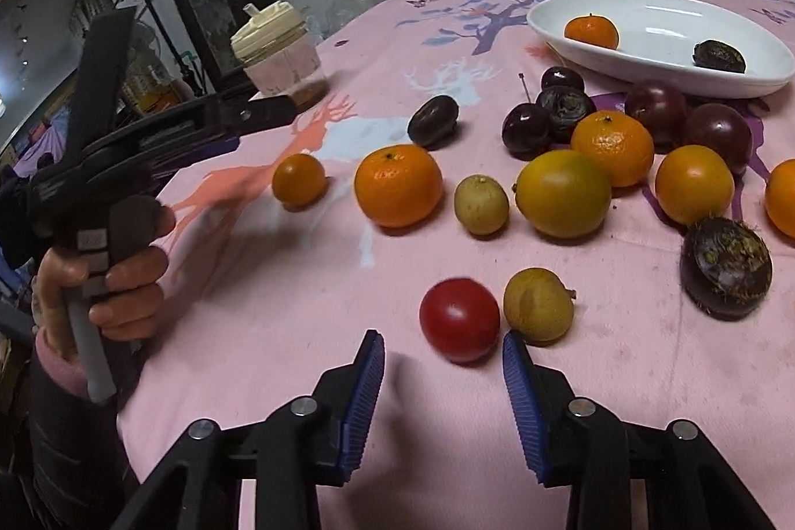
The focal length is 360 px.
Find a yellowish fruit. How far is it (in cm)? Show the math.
Position in the image: (538, 304)
Endpoints: (510, 279), (566, 333)
Size in the image = sqrt((566 - 510)^2 + (333 - 279)^2) = 78 px
Physical size ≈ 2.7 cm
Depth = focal length * physical size / size in the image = 360 * 2.7 / 78 = 12.5 cm
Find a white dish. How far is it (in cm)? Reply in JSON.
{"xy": [663, 76], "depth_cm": 17.3}
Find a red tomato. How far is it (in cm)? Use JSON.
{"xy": [458, 319], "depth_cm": 11.6}
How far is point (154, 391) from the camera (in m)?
0.150
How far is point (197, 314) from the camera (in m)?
0.187
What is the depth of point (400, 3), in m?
0.575
